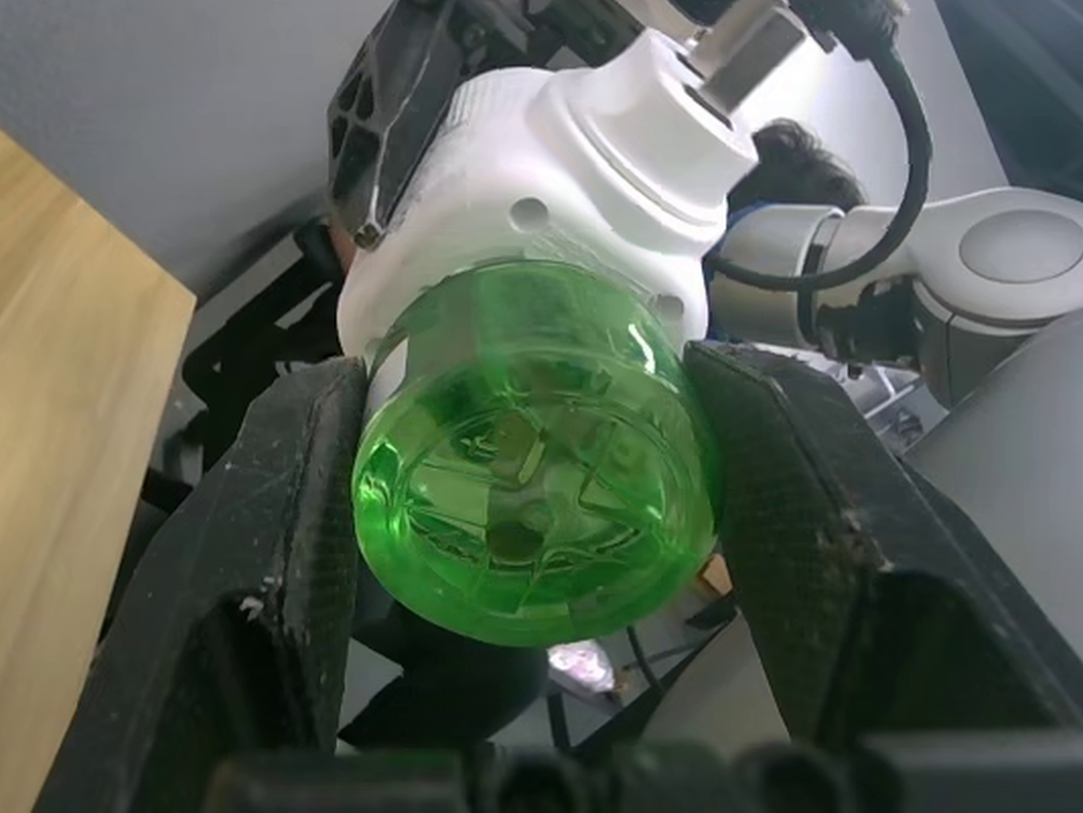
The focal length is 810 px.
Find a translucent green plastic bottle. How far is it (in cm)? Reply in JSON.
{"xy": [536, 479], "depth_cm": 8.9}
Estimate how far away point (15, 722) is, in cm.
30.1
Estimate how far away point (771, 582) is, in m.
0.075
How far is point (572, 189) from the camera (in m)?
0.106
